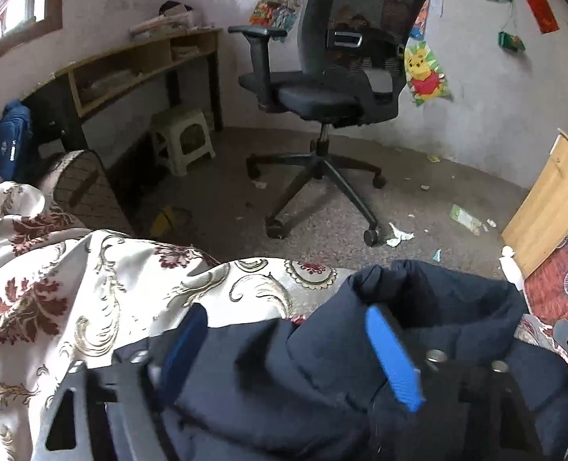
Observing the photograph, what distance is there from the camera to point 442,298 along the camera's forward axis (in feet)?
0.626

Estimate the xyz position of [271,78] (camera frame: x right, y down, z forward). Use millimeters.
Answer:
(-40, -462, 644)

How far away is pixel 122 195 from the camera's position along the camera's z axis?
1024 mm

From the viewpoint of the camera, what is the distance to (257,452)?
0.119m

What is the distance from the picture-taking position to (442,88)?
3.652ft

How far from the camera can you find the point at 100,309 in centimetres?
22.0

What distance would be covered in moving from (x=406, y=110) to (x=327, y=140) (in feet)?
2.730

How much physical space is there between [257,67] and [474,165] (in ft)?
5.748

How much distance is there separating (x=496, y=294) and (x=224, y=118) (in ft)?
5.582

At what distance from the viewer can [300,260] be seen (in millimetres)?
856

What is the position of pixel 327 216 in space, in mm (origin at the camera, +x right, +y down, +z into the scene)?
(180, -56, 1002)

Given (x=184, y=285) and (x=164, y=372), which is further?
(x=184, y=285)

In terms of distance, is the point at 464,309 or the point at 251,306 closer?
the point at 464,309

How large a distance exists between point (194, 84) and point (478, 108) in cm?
190.4

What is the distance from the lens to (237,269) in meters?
0.272

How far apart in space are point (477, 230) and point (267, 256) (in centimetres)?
108.9

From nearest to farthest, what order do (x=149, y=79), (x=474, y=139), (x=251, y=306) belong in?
(x=251, y=306), (x=149, y=79), (x=474, y=139)

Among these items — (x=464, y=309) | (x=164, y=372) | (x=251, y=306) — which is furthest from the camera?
(x=251, y=306)

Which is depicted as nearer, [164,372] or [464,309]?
[164,372]

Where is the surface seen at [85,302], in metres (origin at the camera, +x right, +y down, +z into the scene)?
(-0.245, 0.084, 0.218)

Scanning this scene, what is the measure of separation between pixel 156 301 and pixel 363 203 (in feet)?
2.639

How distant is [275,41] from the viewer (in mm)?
1110

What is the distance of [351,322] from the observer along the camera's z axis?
5.72 inches
